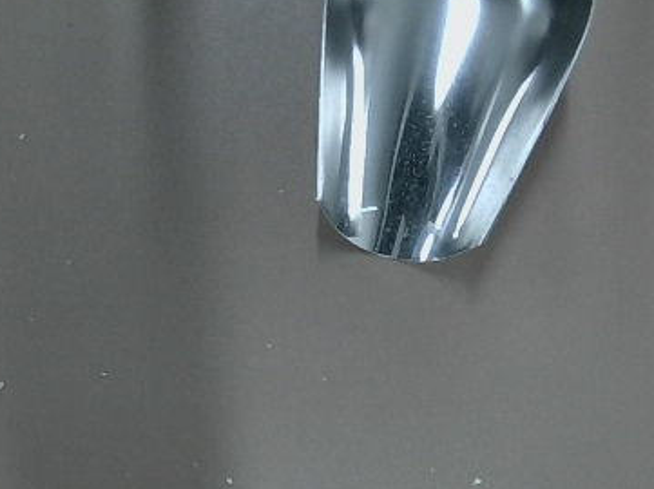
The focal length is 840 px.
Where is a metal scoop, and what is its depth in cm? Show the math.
Position in the image: (455, 15)
Endpoints: (321, 84), (560, 91)
Size in pixels = √((560 - 321)² + (91 - 84)²) = 239 px
Real size ≈ 9.1 cm
Distance = focal length · real size / size in pixels = 840 · 9.1 / 239 = 32.0 cm
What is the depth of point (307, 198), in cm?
34.4
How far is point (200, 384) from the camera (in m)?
0.347
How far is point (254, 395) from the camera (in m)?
0.346
